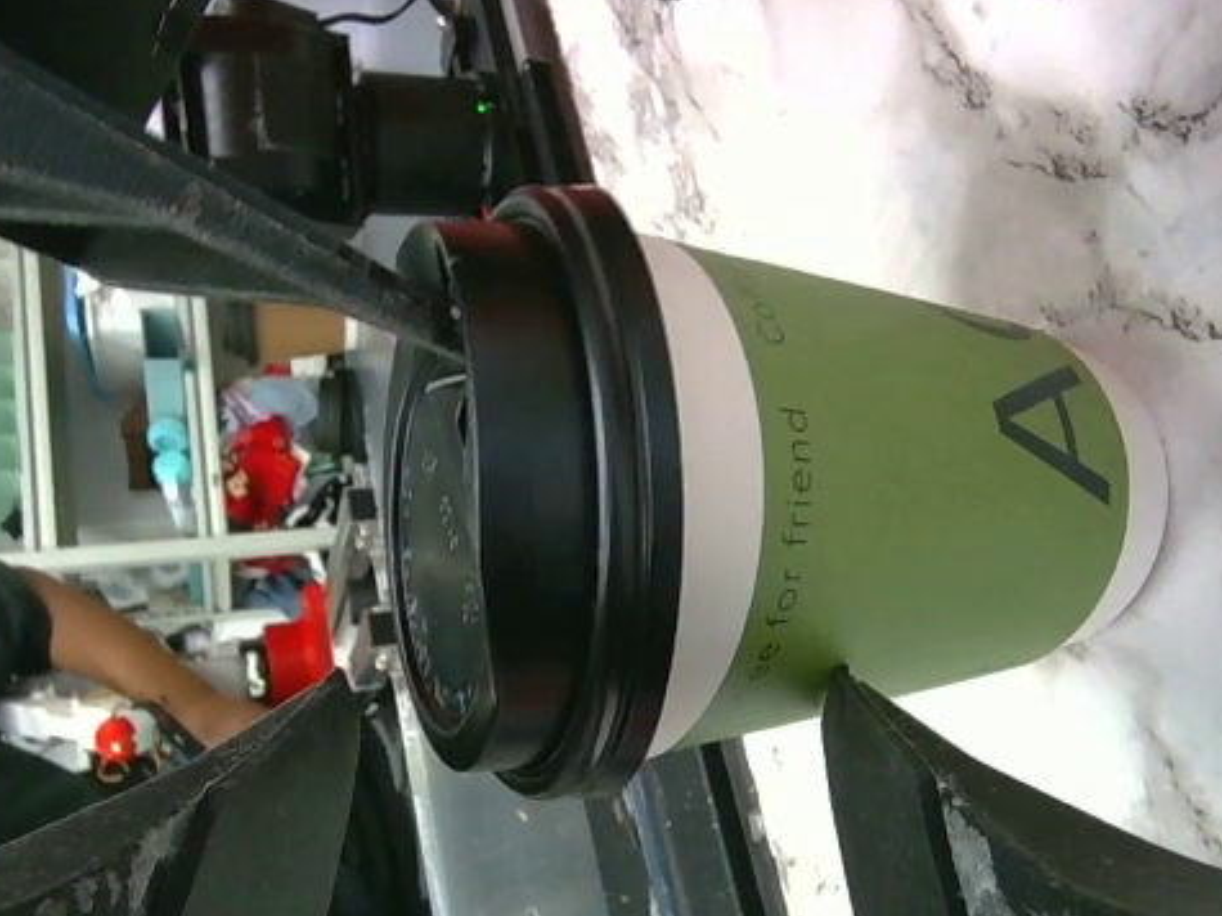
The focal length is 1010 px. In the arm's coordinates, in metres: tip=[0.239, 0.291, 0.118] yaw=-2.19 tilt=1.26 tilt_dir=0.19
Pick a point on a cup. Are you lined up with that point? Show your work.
Cup: pixel (701, 482)
Where the gripper would land, going straight down: (588, 704)
Error right in the image ≈ 0.030 m
Error up in the image ≈ 0.034 m
Image right, in the arm's axes = (cos(yaw), sin(yaw)) = (cos(-2.19), sin(-2.19)) = (-0.580, -0.814)
Image up, in the arm's axes = (-sin(yaw), cos(yaw)) = (0.814, -0.580)
Move = error right × image right + error up × image up = 0.030 × (-0.580, -0.814) + 0.034 × (0.814, -0.580) = (0.010, -0.044) m
New position = tip + move = (0.239, 0.291) + (0.010, -0.044) = (0.249, 0.247) m
Distance to move = √(0.010² + (-0.044)²) = 0.045 m
Lined up (within 0.02 m)? 0.045 ≥ 0.02, so no
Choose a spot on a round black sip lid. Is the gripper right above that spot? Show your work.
Round black sip lid: pixel (533, 448)
Where the gripper would land, going straight down: (588, 704)
Error right in the image ≈ 0.027 m (measured parallel to the ground, though from here the point appears left of the landing spot)
Error up in the image ≈ 0.038 m
Image right, in the arm's axes = (cos(yaw), sin(yaw)) = (cos(-2.19), sin(-2.19)) = (-0.580, -0.814)
Image up, in the arm's axes = (-sin(yaw), cos(yaw)) = (0.814, -0.580)
Move = error right × image right + error up × image up = 0.027 × (-0.580, -0.814) + 0.038 × (0.814, -0.580) = (0.015, -0.044) m
New position = tip + move = (0.239, 0.291) + (0.015, -0.044) = (0.254, 0.247) m
Distance to move = √(0.015² + (-0.044)²) = 0.046 m
Lined up (within 0.02 m)? 0.046 ≥ 0.02, so no
